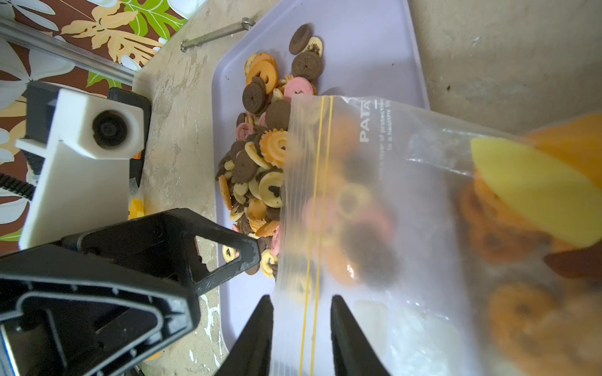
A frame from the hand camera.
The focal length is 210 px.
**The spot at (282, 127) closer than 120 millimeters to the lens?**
no

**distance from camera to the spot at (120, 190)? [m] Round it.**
0.14 meters

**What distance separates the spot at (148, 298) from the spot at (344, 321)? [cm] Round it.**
8 centimeters

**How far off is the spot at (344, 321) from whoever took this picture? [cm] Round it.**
8 centimeters

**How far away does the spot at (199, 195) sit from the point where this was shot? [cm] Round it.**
36 centimeters

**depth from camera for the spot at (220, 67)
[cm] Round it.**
32 centimeters

